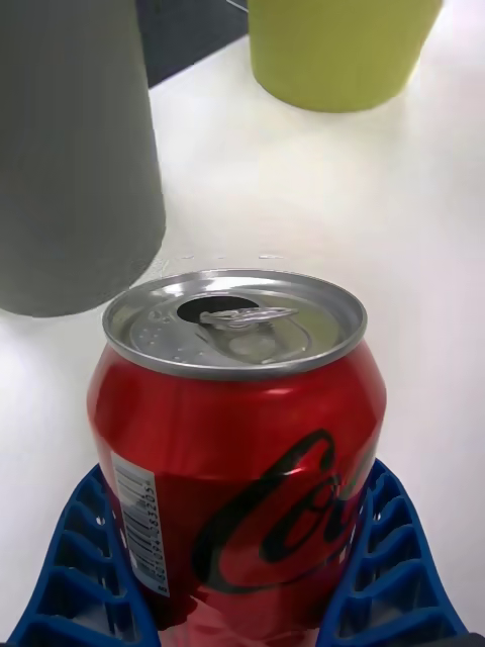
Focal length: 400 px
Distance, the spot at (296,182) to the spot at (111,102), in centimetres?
18.6 centimetres
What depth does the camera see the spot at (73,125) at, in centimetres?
16.5 centimetres
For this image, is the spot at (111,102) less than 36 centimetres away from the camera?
Yes
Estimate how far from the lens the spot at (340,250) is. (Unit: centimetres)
30.0 centimetres
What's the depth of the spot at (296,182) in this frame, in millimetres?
331 millimetres
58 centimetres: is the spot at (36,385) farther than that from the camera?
No
